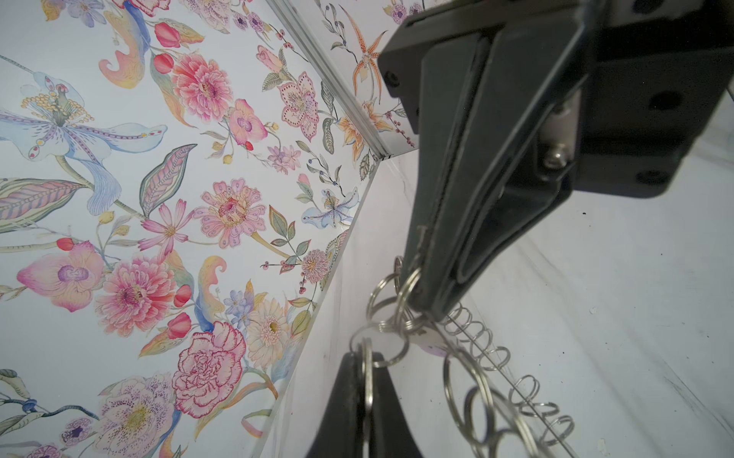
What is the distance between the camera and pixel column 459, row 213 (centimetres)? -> 7.2 cm.
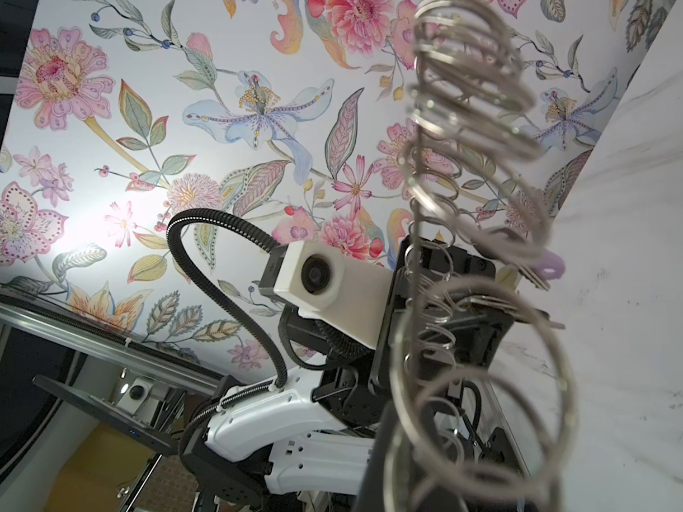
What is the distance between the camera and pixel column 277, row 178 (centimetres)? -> 72.3 cm.
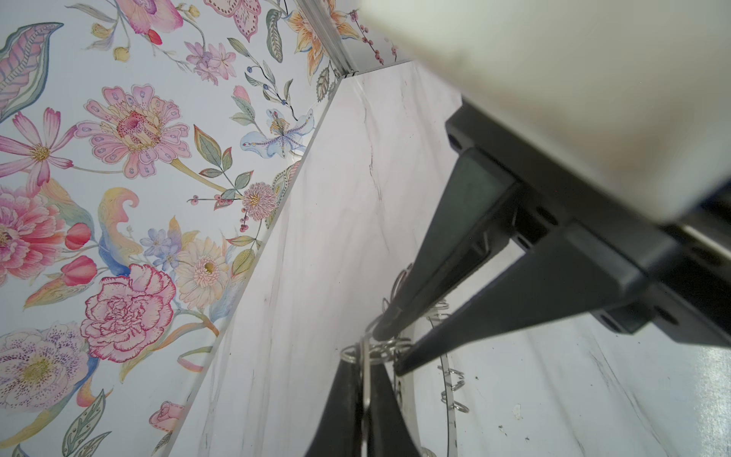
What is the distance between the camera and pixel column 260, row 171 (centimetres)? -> 64.1 cm.
